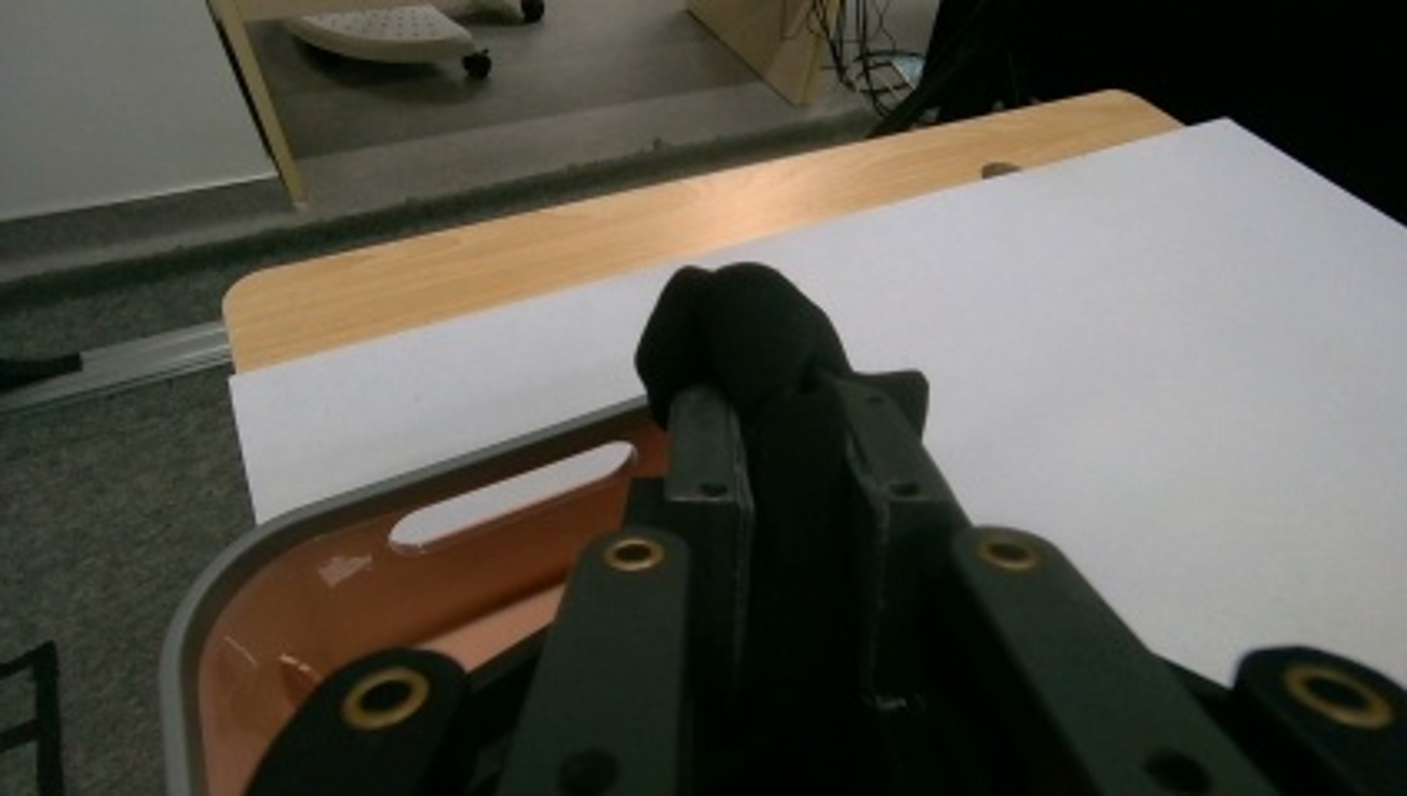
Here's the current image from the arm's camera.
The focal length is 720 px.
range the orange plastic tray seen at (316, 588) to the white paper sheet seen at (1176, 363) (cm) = 46
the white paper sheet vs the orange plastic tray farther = white paper sheet
